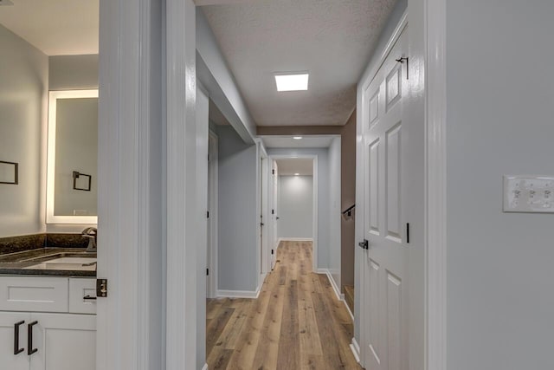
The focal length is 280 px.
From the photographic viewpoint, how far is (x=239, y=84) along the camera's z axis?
8.50 feet

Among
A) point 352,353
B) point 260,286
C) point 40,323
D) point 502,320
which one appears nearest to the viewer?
point 502,320

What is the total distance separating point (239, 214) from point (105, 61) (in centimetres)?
283

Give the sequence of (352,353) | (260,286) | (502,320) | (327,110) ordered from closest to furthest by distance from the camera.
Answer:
(502,320)
(352,353)
(327,110)
(260,286)

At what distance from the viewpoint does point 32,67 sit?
6.14 feet

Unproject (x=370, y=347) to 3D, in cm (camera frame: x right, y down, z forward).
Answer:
(65, 113, 194)

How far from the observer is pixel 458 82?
921mm

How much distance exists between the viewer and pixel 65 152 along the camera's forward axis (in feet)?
6.38

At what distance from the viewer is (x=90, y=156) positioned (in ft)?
6.38

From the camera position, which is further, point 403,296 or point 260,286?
point 260,286

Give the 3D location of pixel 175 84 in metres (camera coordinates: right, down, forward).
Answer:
(-0.38, -0.37, 1.04)

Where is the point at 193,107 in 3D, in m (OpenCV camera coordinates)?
(-0.35, -0.32, 1.16)

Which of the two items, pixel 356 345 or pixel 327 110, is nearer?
pixel 356 345

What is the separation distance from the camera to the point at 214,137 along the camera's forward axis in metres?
3.60

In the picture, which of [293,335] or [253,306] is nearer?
[293,335]

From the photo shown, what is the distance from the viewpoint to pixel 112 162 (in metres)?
0.93

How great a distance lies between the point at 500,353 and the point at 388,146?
1.04 meters

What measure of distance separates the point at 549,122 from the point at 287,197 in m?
7.92

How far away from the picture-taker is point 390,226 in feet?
5.12

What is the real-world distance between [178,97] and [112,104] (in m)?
0.22

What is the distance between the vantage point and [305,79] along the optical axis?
246 cm

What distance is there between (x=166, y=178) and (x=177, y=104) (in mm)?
277

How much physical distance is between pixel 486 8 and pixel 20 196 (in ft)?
8.36
